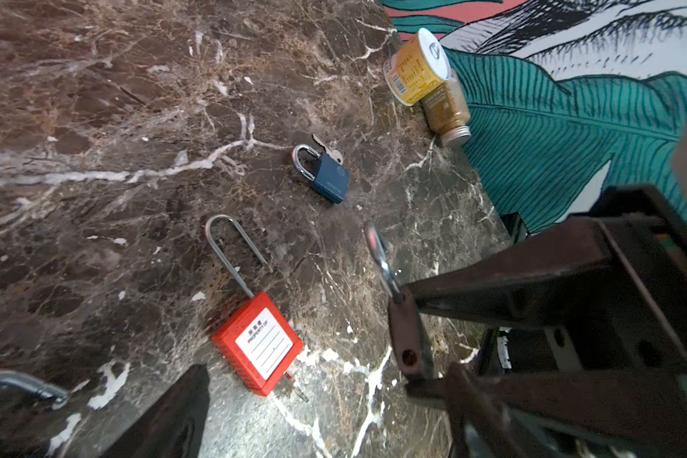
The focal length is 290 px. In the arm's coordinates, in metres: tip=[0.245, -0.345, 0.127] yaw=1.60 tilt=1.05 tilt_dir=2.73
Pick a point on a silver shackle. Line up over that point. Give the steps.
Silver shackle: pixel (208, 232)
Where the gripper would land: (209, 372)
Gap right in the picture ≈ -0.017 m
Gap up in the picture ≈ 0.078 m
Picture right, in the arm's axes = (cos(yaw), sin(yaw)) = (cos(1.60), sin(1.60)) = (-0.029, 1.000)
Picture up, in the arm's axes = (-sin(yaw), cos(yaw)) = (-1.000, -0.029)
Move = gap right * picture right + gap up * picture up = -0.017 * (-0.029, 1.000) + 0.078 * (-1.000, -0.029) = (-0.078, -0.019) m
Target = tip + move = (0.245, -0.345) + (-0.078, -0.019) = (0.167, -0.364) m
Distance to move = sqrt((-0.078)^2 + (-0.019)^2) = 0.080 m
Lined up before the move (within 0.02 m)? 0.080 >= 0.02, so no
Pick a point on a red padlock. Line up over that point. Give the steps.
Red padlock: pixel (256, 341)
Where the gripper would land: (209, 372)
Gap right in the picture ≈ 0.019 m
Gap up in the picture ≈ 0.015 m
Picture right, in the arm's axes = (cos(yaw), sin(yaw)) = (cos(1.60), sin(1.60)) = (-0.029, 1.000)
Picture up, in the arm's axes = (-sin(yaw), cos(yaw)) = (-1.000, -0.029)
Move = gap right * picture right + gap up * picture up = 0.019 * (-0.029, 1.000) + 0.015 * (-1.000, -0.029) = (-0.016, 0.019) m
Target = tip + move = (0.245, -0.345) + (-0.016, 0.019) = (0.229, -0.326) m
Distance to move = sqrt((-0.016)^2 + 0.019^2) = 0.025 m
Lined up before the move (within 0.02 m)? 0.025 >= 0.02, so no
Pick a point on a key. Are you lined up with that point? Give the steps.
Key: pixel (330, 151)
Where the gripper would land: (209, 372)
Gap right in the picture ≈ 0.093 m
Gap up in the picture ≈ 0.190 m
Picture right, in the arm's axes = (cos(yaw), sin(yaw)) = (cos(1.60), sin(1.60)) = (-0.029, 1.000)
Picture up, in the arm's axes = (-sin(yaw), cos(yaw)) = (-1.000, -0.029)
Move = gap right * picture right + gap up * picture up = 0.093 * (-0.029, 1.000) + 0.190 * (-1.000, -0.029) = (-0.193, 0.087) m
Target = tip + move = (0.245, -0.345) + (-0.193, 0.087) = (0.052, -0.258) m
Distance to move = sqrt((-0.193)^2 + 0.087^2) = 0.212 m
Lined up (within 0.02 m)? 0.212 >= 0.02, so no
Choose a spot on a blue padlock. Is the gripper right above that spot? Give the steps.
Blue padlock: pixel (327, 177)
Where the gripper would land: (209, 372)
Gap right in the picture ≈ 0.079 m
Gap up in the picture ≈ 0.149 m
Picture right, in the arm's axes = (cos(yaw), sin(yaw)) = (cos(1.60), sin(1.60)) = (-0.029, 1.000)
Picture up, in the arm's axes = (-sin(yaw), cos(yaw)) = (-1.000, -0.029)
Move = gap right * picture right + gap up * picture up = 0.079 * (-0.029, 1.000) + 0.149 * (-1.000, -0.029) = (-0.151, 0.075) m
Target = tip + move = (0.245, -0.345) + (-0.151, 0.075) = (0.094, -0.270) m
Distance to move = sqrt((-0.151)^2 + 0.075^2) = 0.169 m
Lined up (within 0.02 m)? 0.169 >= 0.02, so no
